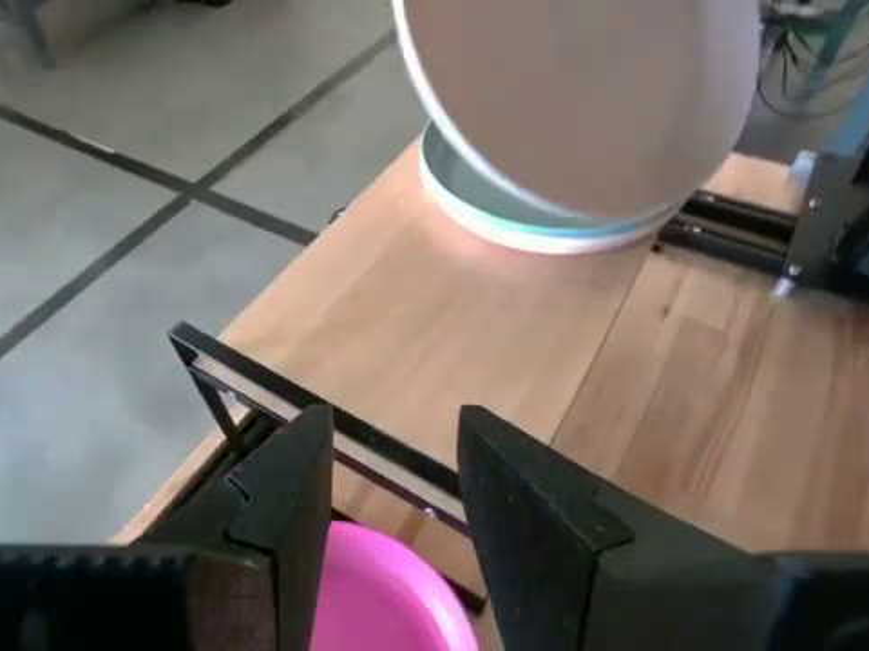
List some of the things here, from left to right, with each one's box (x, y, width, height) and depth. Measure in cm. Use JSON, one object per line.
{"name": "pink plate", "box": [311, 521, 167, 130], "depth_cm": 38.9}
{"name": "white plate", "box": [393, 0, 366, 219], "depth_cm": 30.4}
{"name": "white plate", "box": [420, 123, 257, 132], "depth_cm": 39.8}

